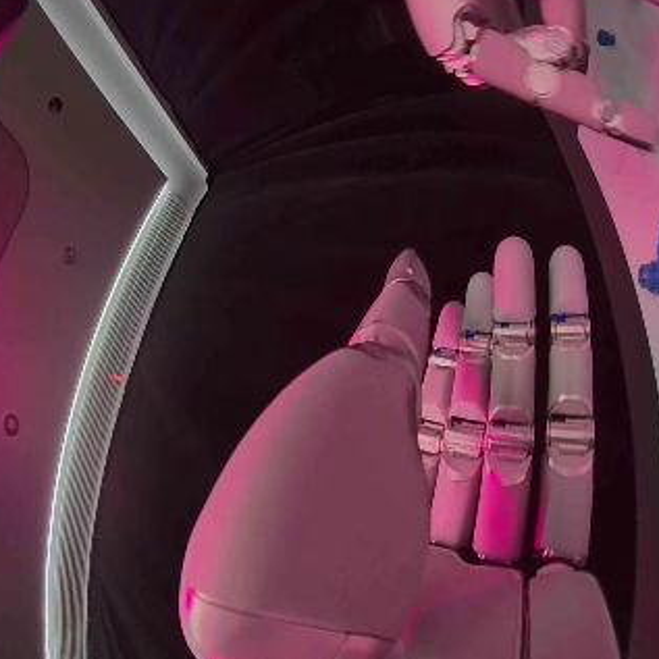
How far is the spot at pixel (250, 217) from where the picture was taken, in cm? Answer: Estimated at 117.9 centimeters.
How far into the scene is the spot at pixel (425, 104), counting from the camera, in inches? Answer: Somewhere near 39.6 inches.
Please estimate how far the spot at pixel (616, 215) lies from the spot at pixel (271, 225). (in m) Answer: About 1.038 meters apart.
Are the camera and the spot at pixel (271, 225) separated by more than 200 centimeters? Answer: No.
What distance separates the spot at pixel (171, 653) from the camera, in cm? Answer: Roughly 54.0 centimeters.
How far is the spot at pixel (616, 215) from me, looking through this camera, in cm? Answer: Maybe 21.0 centimeters.
